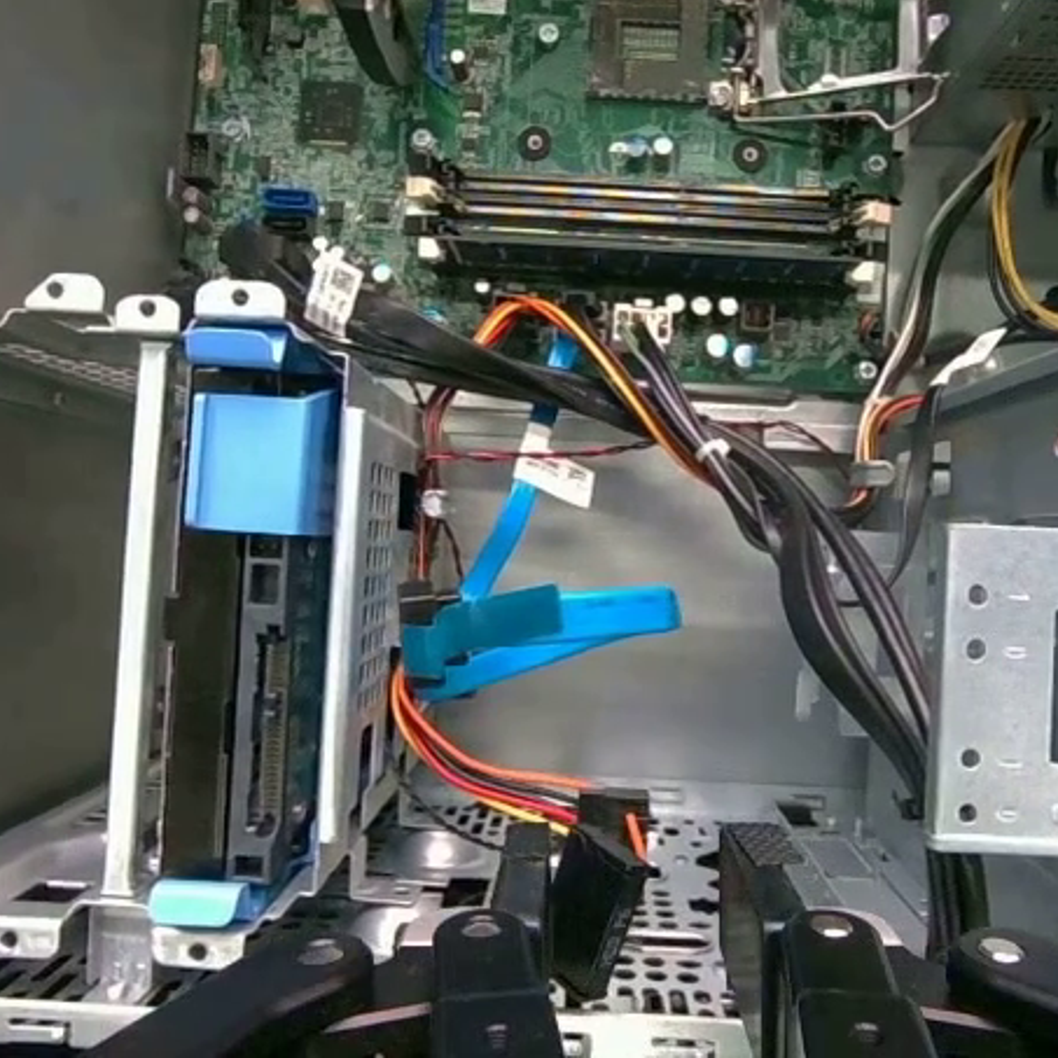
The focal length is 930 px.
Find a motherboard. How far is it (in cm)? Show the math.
Pixel: (536, 141)
Edge pixels: (183, 165), (895, 165)
Apparent span = 895 - 183 = 712 px
Actual span ≈ 24.5 cm
Distance = focal length · actual span / apparent span = 930 · 24.5 / 712 = 32.0 cm
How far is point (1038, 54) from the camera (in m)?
0.27
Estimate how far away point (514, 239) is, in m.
0.29
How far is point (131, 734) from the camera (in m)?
0.18
